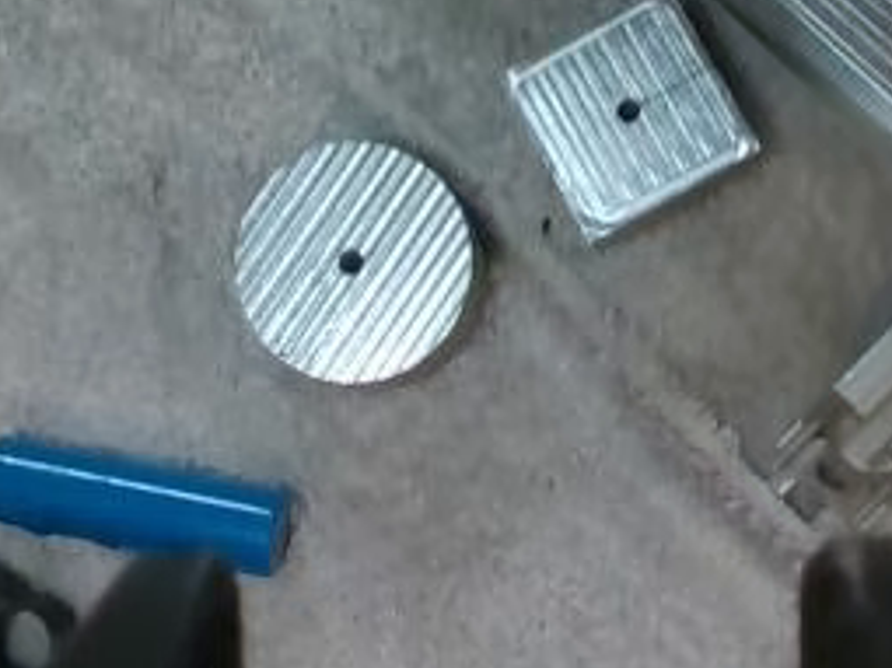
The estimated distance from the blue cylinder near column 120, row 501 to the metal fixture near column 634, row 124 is 13.3 centimeters.
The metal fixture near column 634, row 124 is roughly 3.8 centimeters across.
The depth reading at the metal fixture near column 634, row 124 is 42.6 centimeters.
